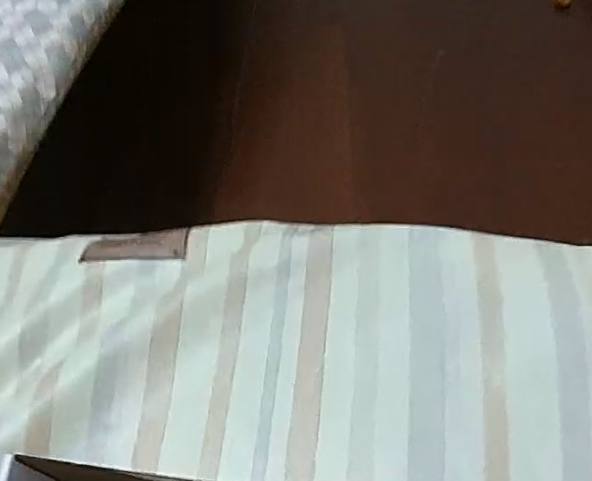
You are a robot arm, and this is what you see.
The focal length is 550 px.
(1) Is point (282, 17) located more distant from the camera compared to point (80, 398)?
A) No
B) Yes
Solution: B) Yes
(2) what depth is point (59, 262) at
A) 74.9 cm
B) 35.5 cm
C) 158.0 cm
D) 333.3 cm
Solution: B) 35.5 cm
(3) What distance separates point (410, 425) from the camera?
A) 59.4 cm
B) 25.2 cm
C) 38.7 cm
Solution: B) 25.2 cm
